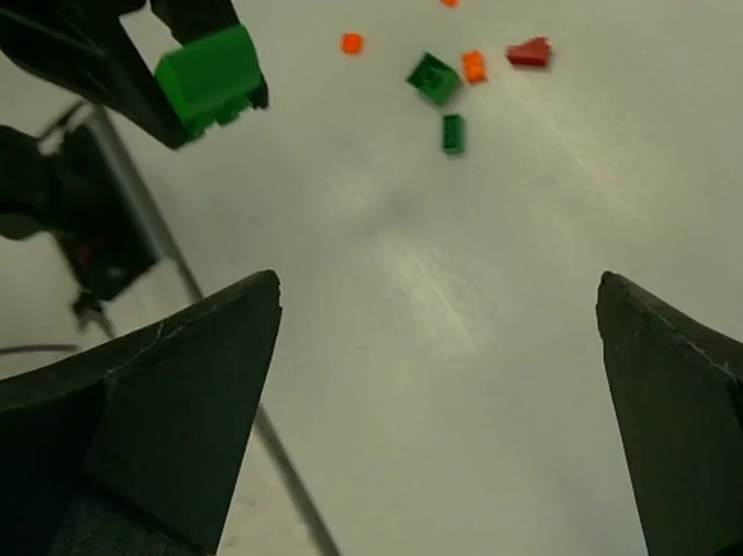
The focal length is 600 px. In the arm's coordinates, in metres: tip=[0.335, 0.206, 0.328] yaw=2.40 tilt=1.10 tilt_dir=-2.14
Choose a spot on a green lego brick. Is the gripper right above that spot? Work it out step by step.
Green lego brick: at (208, 78)
Spot straight below the gripper: (587, 316)
Error right in the picture ≈ -0.092 m
Error up in the picture ≈ 0.076 m
Picture right, in the arm's axes = (cos(yaw), sin(yaw)) = (cos(2.40), sin(2.40)) = (-0.737, 0.675)
Picture up, in the arm's axes = (-sin(yaw), cos(yaw)) = (-0.675, -0.737)
Move = error right * picture right + error up * picture up = -0.092 * (-0.737, 0.675) + 0.076 * (-0.675, -0.737) = (0.017, -0.118) m
New position = tip + move = (0.335, 0.206) + (0.017, -0.118) = (0.352, 0.088) m
Length of the move = sqrt(0.017^2 + (-0.118)^2) = 0.119 m
Lined up (within 0.02 m)? 0.119 >= 0.02, so no
